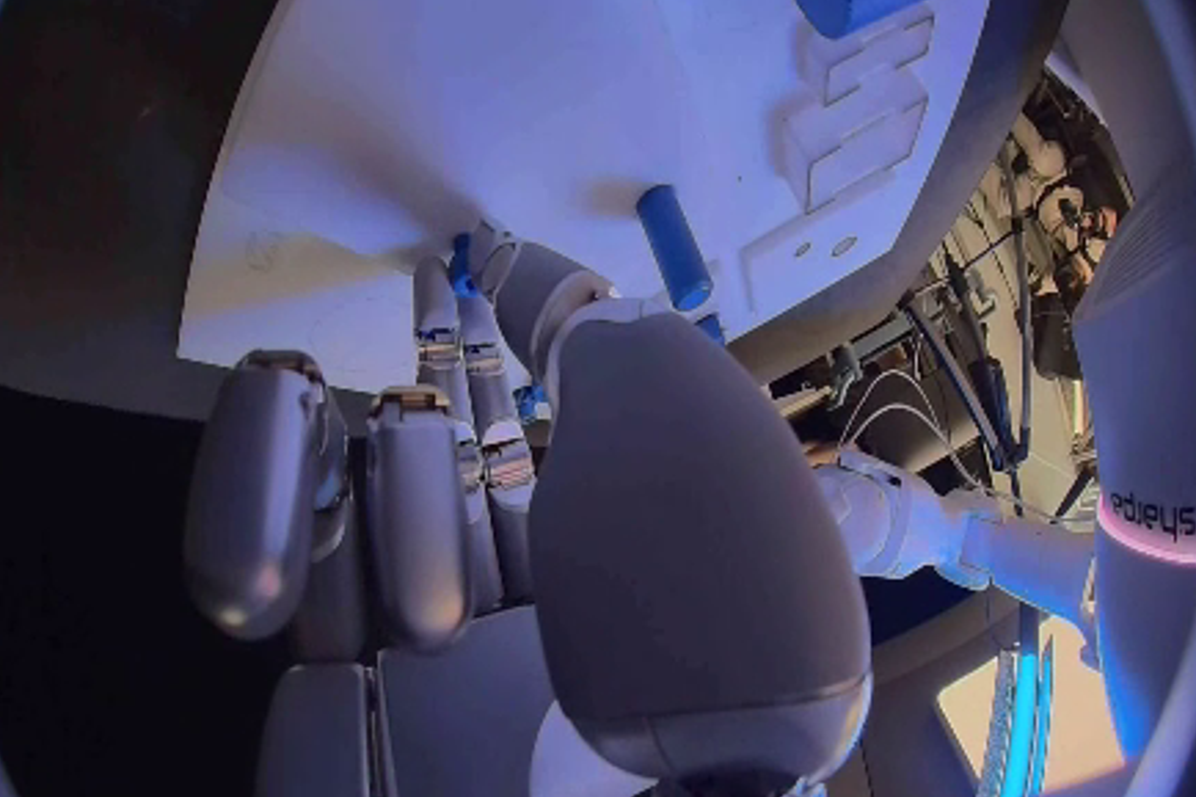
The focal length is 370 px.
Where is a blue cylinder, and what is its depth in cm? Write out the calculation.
Location: (687, 282)
Edges: (650, 188), (696, 303)
Size in the image = √((696 − 650)² + (303 − 188)²) = 124 px
Real size ≈ 4.0 cm
Depth = focal length × real size ÷ size in the image = 370 × 4.0 ÷ 124 = 11.9 cm
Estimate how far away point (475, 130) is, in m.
0.102
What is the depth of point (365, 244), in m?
0.124
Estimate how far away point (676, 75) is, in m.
0.102
